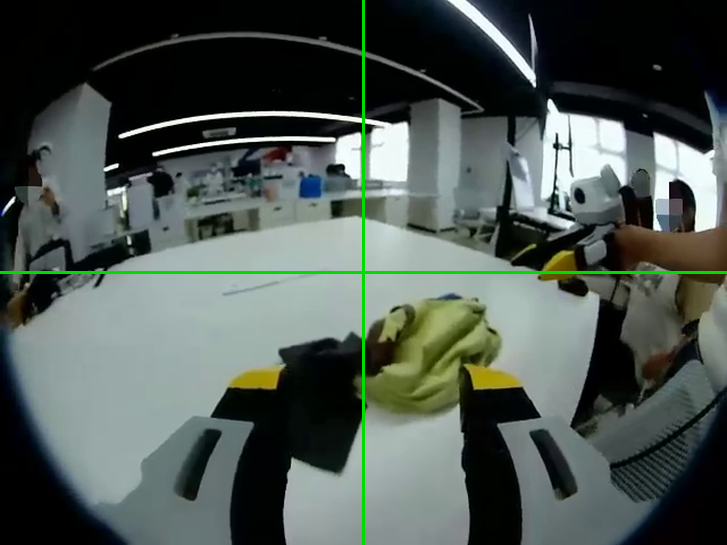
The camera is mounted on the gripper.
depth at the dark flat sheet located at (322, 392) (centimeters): 24
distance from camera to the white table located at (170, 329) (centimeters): 31
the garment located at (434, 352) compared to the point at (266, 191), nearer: garment located at (434, 352)
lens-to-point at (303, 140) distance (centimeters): 568
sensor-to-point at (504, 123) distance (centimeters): 379
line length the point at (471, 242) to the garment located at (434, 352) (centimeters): 336
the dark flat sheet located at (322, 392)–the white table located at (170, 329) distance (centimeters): 31
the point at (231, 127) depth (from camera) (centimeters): 461
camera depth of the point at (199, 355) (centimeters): 27
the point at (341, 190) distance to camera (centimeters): 356
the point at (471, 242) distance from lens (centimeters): 329
